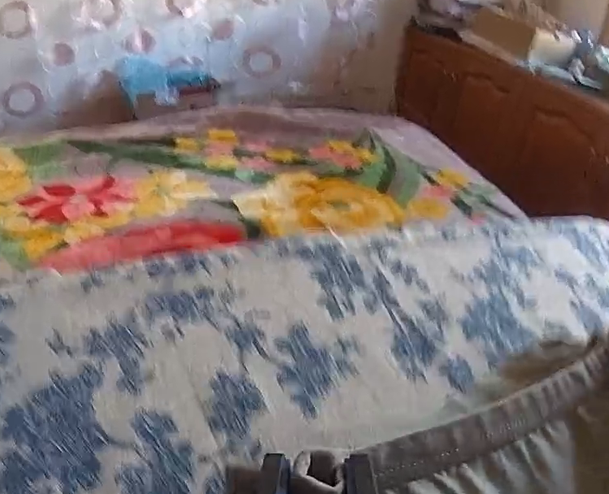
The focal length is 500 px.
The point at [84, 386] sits 7.7 in from the camera.
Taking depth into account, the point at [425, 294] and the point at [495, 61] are 66.8 in apart.
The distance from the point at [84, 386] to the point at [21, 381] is 1.3 in.
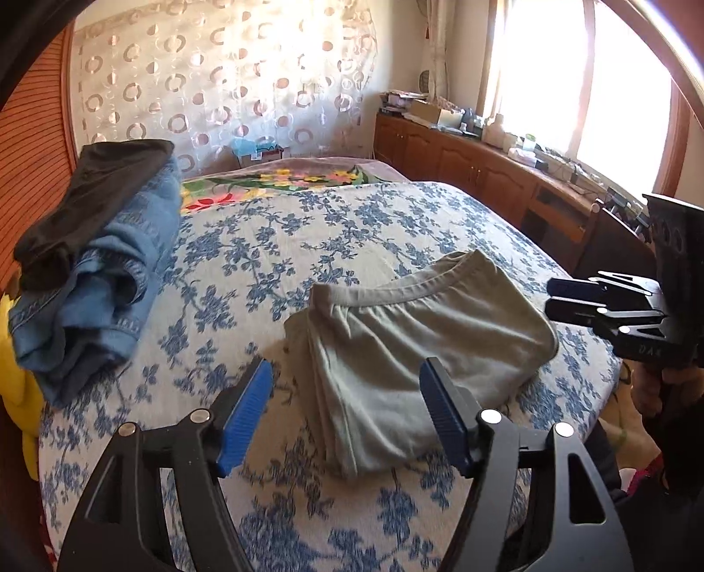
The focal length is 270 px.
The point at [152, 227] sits 7.3 in from the camera.
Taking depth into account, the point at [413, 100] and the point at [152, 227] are 84.8 in apart.
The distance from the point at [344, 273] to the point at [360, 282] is 0.8 in.
